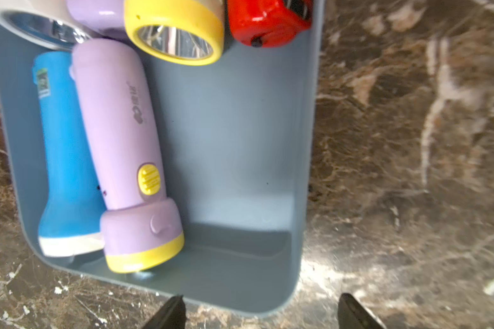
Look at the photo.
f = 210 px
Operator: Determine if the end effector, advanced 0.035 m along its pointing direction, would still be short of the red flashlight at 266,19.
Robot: Yes
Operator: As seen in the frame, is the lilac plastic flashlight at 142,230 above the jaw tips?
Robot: Yes
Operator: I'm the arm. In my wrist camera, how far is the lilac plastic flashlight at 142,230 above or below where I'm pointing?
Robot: Up: 0.010 m
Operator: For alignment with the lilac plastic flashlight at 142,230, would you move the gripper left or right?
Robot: Left
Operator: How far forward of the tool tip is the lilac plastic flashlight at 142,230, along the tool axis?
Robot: 0.037 m
